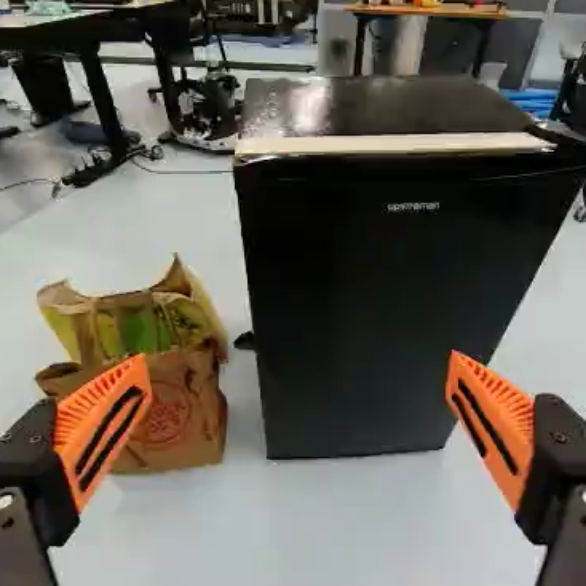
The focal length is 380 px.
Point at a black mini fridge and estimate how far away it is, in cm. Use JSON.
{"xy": [407, 297], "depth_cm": 61.6}
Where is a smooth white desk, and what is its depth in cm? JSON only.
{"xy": [106, 13], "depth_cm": 165.7}
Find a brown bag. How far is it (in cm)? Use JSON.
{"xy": [176, 433], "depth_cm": 91.1}
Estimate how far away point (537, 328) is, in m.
1.312
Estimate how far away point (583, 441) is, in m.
0.116
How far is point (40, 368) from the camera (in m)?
1.199
